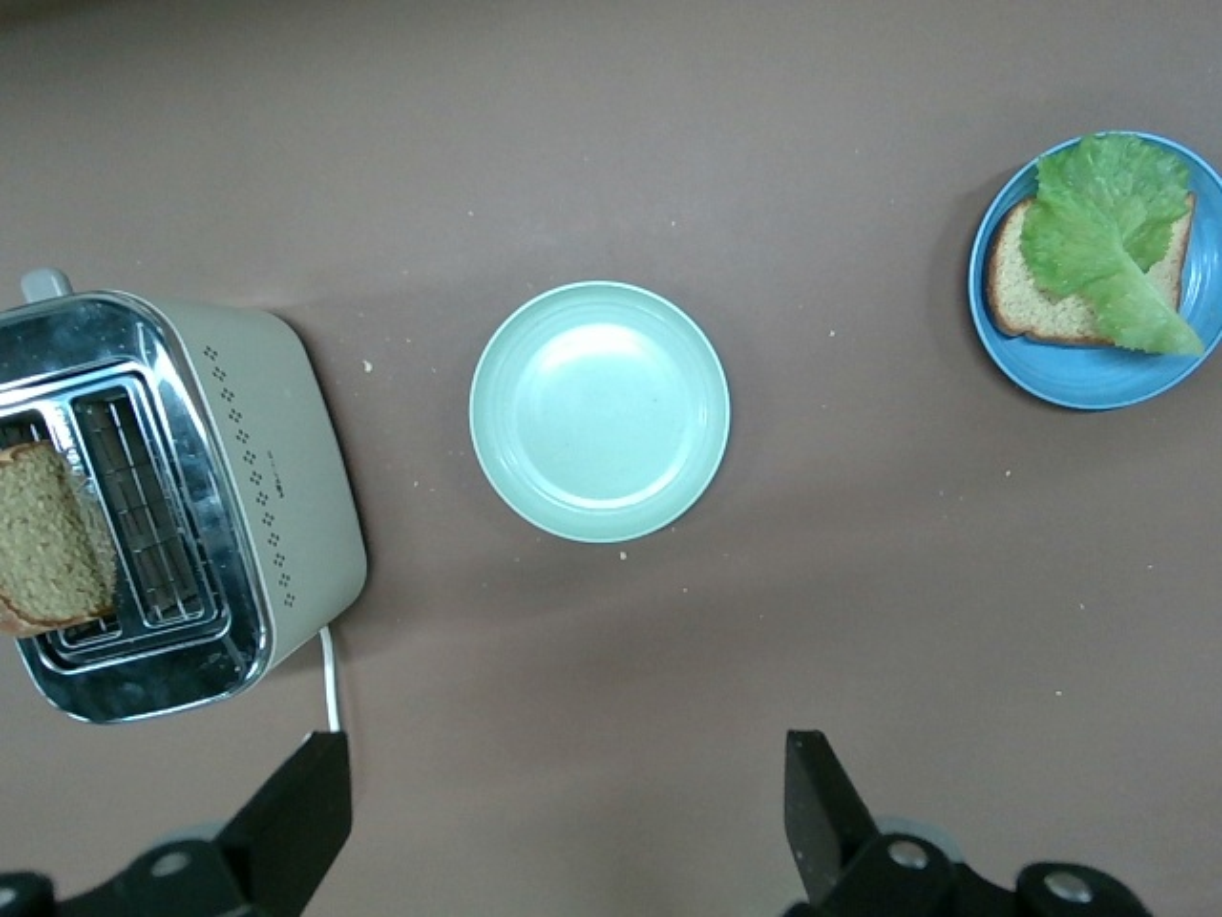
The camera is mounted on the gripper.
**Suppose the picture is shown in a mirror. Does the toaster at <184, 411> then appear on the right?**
yes

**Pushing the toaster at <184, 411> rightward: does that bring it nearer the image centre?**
yes

